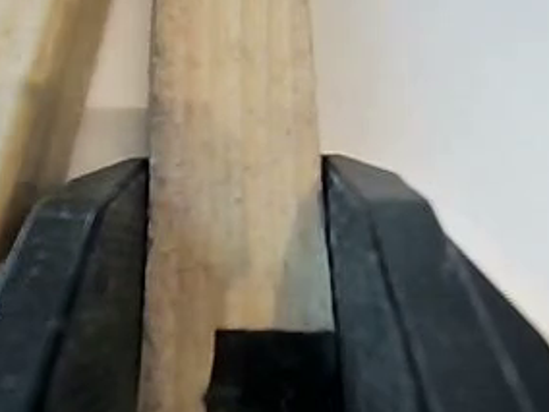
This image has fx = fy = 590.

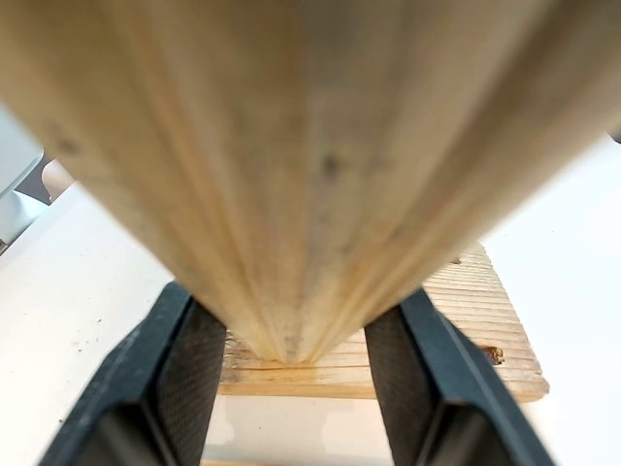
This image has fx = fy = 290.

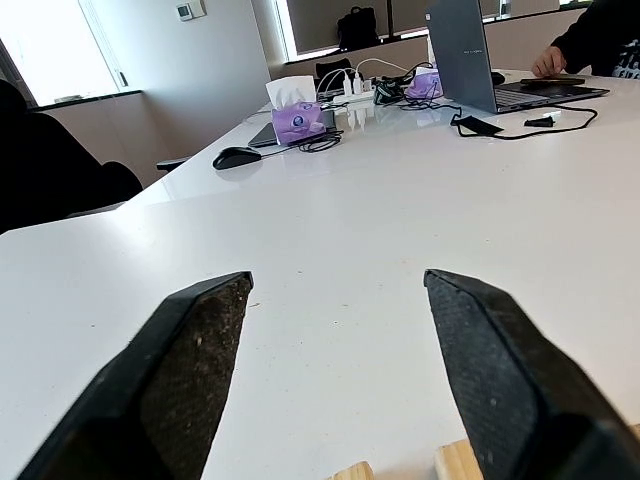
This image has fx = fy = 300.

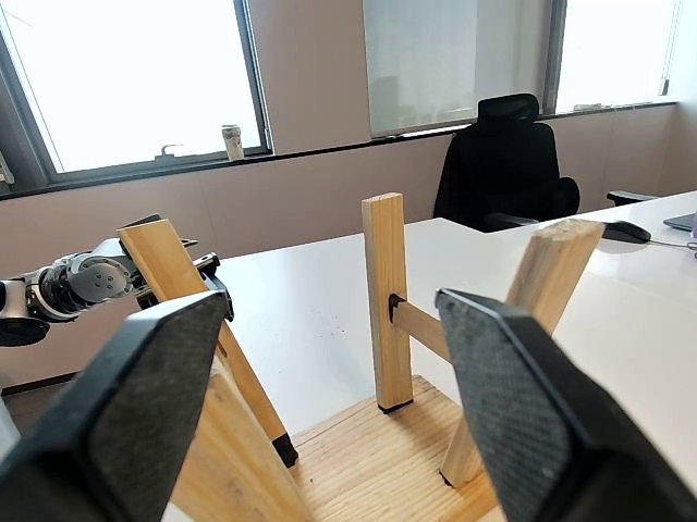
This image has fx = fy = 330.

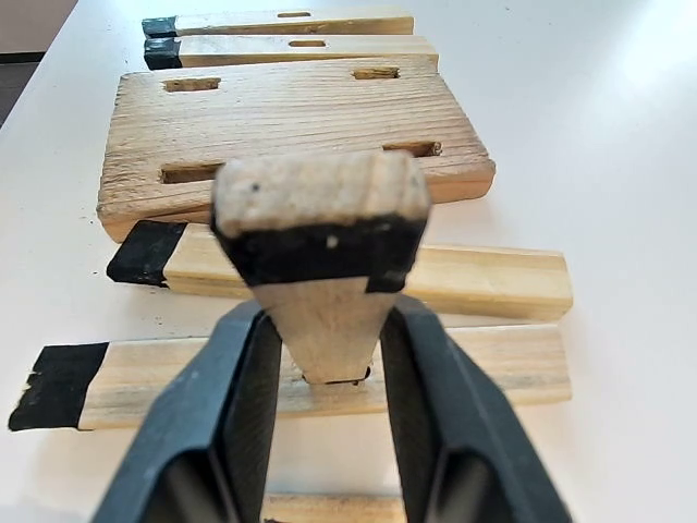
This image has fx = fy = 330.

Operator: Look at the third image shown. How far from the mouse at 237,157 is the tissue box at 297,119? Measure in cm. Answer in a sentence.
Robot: Between the tissue box at 297,119 and the mouse at 237,157, the distance is 16.8 cm.
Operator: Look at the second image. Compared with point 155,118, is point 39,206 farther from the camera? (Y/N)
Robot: Y
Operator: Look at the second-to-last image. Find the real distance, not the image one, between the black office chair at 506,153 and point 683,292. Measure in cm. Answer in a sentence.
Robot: As the crow flies, the black office chair at 506,153 to point 683,292 is 113.1 cm.
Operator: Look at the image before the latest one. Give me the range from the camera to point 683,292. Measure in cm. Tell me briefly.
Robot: Point 683,292 lies at roughly 49.1 cm from the camera.
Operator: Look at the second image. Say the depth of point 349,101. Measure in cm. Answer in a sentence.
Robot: From where the picture was taken, point 349,101 is about 3.4 cm away.
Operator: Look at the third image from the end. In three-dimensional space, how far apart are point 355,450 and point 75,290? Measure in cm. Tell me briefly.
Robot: Going straight from point 355,450 to point 75,290 covers 35.6 cm.
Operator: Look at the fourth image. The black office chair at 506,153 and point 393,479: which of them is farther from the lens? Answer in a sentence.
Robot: Of the pair the black office chair at 506,153 and point 393,479, the one farther out is the black office chair at 506,153.
